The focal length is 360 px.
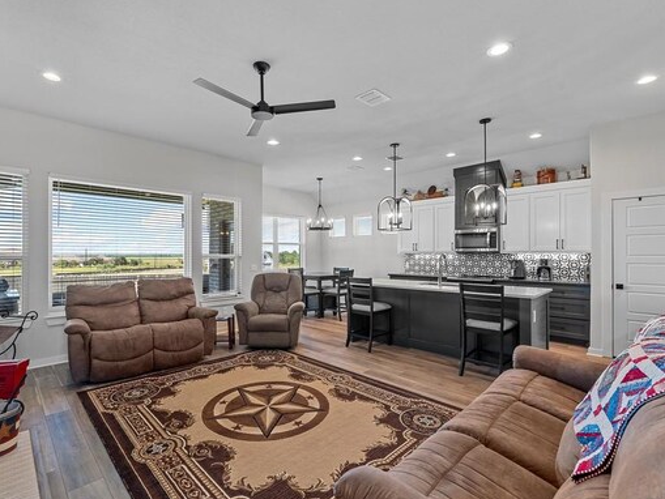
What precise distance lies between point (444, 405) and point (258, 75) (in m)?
3.21

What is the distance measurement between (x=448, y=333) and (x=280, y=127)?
326cm

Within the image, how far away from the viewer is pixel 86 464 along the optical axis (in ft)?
7.00

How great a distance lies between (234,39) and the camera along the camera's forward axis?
8.54 feet

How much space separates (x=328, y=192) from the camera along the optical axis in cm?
909

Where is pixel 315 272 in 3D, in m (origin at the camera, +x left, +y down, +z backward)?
(0.45, 0.57, -9.08)

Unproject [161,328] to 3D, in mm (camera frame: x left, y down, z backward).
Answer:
(1842, 846, -3783)

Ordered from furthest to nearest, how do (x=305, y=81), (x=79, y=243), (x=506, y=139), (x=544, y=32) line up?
(x=506, y=139) → (x=79, y=243) → (x=305, y=81) → (x=544, y=32)

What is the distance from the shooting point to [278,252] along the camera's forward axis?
8.67 metres

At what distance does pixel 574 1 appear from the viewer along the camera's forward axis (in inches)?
93.0

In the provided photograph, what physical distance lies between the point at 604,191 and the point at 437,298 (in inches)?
93.5

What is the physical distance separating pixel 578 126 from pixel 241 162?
473 cm

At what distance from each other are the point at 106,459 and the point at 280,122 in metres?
3.61

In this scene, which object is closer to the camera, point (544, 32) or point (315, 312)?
point (544, 32)

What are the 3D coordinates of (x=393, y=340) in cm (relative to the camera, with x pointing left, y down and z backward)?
(-82, 124, -501)

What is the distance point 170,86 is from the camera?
331cm

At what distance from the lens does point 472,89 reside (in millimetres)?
3576

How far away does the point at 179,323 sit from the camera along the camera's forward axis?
13.0ft

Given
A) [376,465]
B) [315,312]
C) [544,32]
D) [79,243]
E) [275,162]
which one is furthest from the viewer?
[315,312]

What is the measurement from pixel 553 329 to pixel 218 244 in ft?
17.1

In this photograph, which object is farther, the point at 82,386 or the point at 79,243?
the point at 79,243

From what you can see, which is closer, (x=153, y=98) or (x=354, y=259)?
(x=153, y=98)

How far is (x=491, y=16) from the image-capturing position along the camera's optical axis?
2471mm
